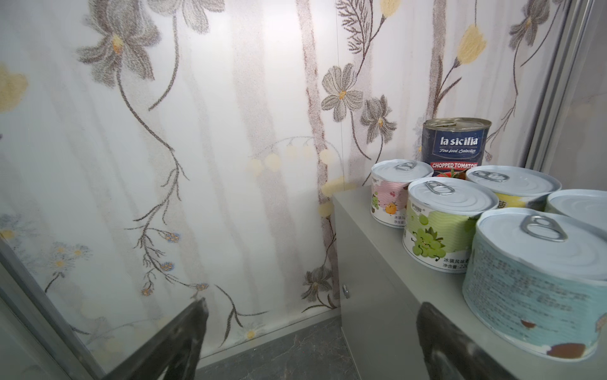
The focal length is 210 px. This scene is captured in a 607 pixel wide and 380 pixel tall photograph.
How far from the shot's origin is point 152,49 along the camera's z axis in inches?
12.56

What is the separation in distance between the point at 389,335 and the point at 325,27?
463 millimetres

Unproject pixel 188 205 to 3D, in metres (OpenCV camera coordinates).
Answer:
(-0.235, 0.034, 0.407)

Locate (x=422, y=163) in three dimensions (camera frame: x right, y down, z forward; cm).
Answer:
(15.0, -3.0, 28.4)

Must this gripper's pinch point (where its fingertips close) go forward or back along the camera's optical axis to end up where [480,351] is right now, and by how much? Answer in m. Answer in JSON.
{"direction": "back", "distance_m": 0.031}

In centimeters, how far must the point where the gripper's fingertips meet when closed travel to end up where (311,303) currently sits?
54.7

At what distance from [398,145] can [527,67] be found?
1.317 ft

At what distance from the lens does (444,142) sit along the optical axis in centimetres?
25.8

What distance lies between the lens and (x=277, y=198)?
46.0 cm

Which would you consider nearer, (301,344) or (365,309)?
(365,309)

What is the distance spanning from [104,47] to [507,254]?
505 mm

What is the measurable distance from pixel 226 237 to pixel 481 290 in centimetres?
42.6

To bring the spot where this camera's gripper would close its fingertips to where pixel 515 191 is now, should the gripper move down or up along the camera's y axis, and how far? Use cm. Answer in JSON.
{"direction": "up", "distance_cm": 4.7}

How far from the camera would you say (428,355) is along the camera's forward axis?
0.082 metres

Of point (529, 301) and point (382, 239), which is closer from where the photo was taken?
point (529, 301)

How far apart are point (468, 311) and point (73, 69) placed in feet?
1.762

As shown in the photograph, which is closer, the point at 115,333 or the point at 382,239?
the point at 382,239

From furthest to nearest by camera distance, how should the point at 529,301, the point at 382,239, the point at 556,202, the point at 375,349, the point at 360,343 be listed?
the point at 360,343
the point at 375,349
the point at 382,239
the point at 556,202
the point at 529,301

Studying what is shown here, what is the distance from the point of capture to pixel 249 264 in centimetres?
48.8

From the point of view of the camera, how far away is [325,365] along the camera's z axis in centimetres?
45.7

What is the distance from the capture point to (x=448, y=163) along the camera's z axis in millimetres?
264

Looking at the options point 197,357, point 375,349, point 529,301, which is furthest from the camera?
point 375,349

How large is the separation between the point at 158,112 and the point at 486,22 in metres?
0.695

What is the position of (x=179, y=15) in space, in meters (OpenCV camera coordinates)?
(-0.197, -0.240, 0.317)

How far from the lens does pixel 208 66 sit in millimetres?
348

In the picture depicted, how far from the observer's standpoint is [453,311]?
16.8cm

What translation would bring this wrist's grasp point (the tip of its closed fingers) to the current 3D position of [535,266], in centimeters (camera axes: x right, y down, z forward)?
(13.1, -0.8, 2.8)
